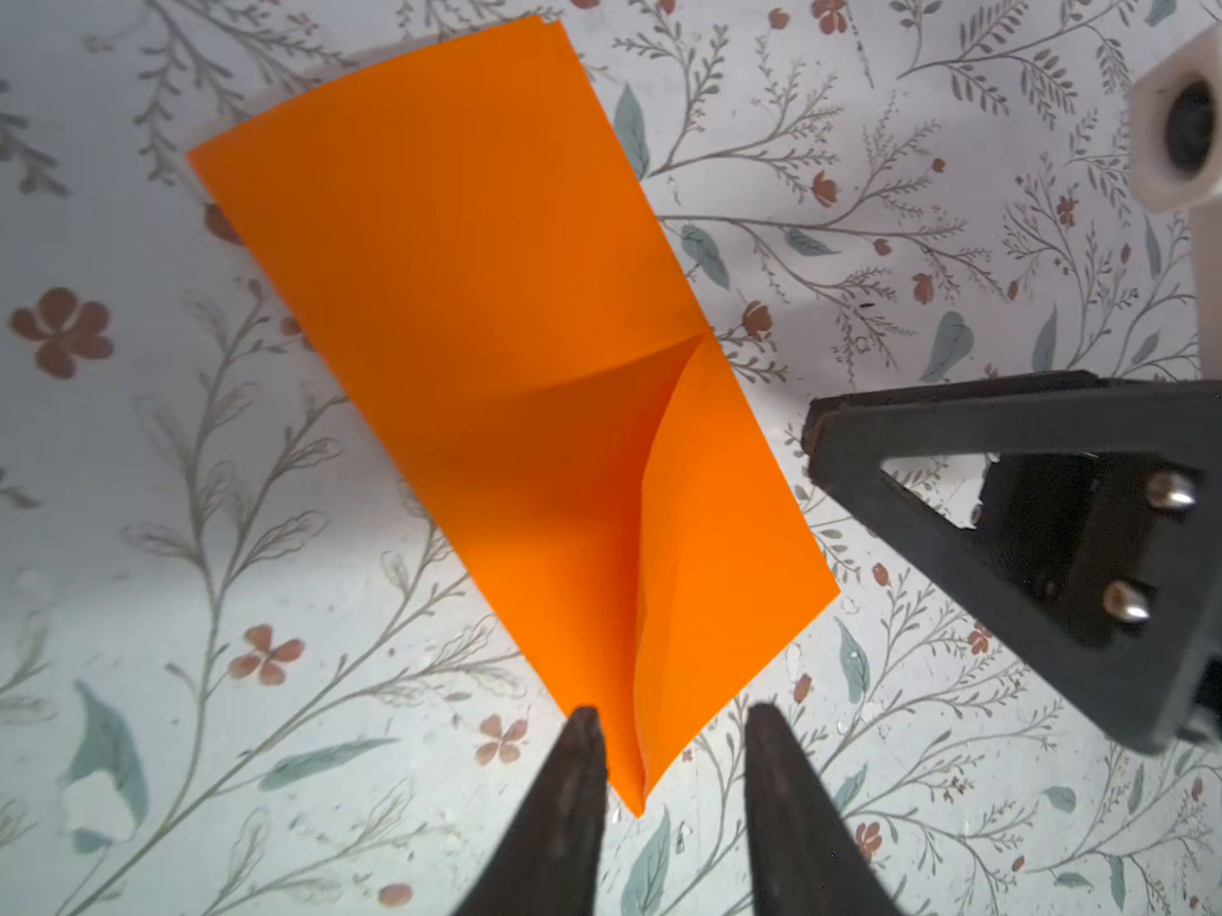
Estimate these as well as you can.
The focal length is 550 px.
* **measured depth of the orange paper (m):** 0.152
* **the orange paper_width (m):** 0.097
